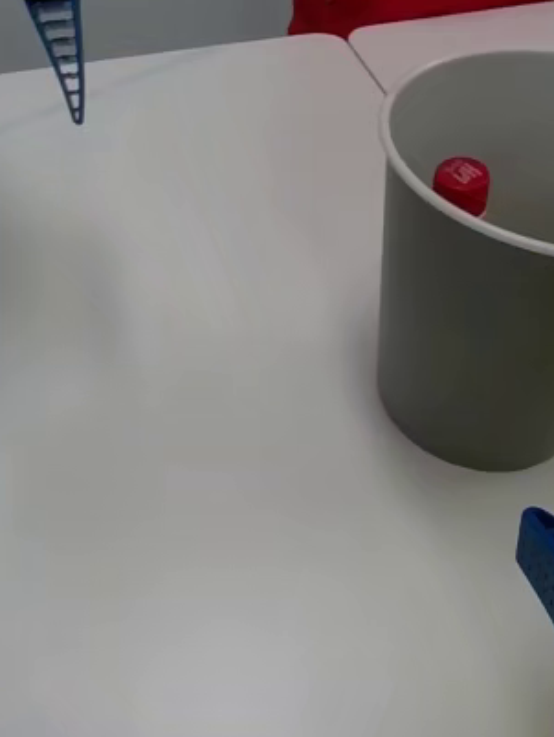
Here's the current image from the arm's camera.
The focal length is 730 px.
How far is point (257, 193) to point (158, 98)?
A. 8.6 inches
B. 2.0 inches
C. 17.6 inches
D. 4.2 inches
A. 8.6 inches
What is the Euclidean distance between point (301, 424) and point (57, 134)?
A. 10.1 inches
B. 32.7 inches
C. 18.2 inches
C. 18.2 inches
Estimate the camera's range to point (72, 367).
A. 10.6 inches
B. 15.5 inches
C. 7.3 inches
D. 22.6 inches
D. 22.6 inches
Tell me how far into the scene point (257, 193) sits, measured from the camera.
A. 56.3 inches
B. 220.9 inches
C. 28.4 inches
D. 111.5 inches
C. 28.4 inches
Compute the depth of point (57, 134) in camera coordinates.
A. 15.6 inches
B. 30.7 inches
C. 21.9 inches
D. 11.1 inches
B. 30.7 inches
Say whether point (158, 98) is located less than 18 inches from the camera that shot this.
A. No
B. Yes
A. No
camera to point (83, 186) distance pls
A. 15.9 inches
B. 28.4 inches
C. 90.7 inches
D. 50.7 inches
B. 28.4 inches
